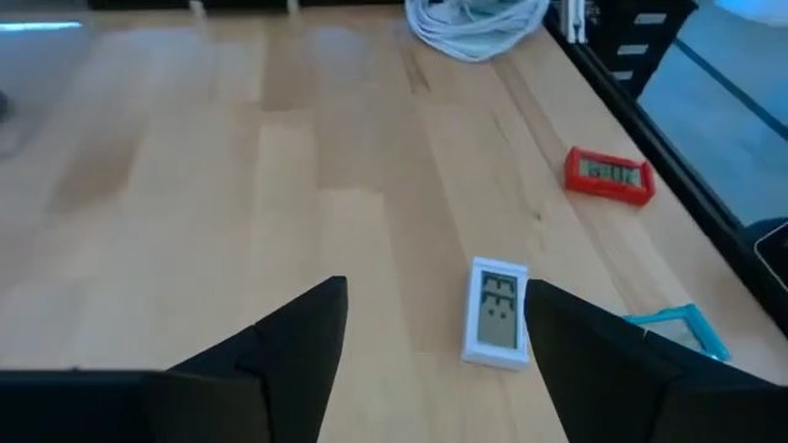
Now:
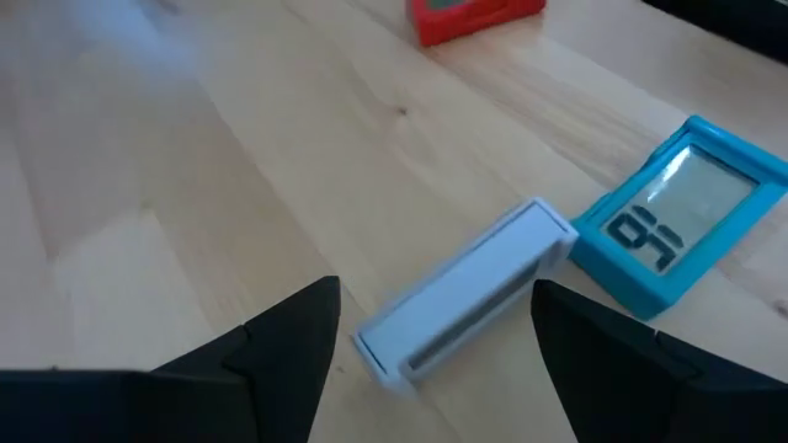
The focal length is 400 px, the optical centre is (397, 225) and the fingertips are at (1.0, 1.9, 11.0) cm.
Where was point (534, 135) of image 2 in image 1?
[604, 269]
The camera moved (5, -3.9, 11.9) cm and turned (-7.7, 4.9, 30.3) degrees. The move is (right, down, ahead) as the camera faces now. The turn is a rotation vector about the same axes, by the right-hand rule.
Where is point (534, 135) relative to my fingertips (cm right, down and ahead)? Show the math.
Match in image 1: (604, 269)
Lens distortion: small, but the point shifts too little to triangulate reliably
Estimated depth ≈ 15.7 cm
Right of the camera = (x - centre x) * depth / focal length = (534 - 397) * 15.7 / 400 = 5.4 cm
Down from the camera = (y - centre y) * depth / focal length = (135 - 225) * 15.7 / 400 = -3.5 cm
From the fingertips = (right, down, depth) - fingertips = (5.4, -3.5, 15.7) - (1.0, 1.9, 11.0) = (4.4, -5.4, 4.7) cm
Between the fingers? no
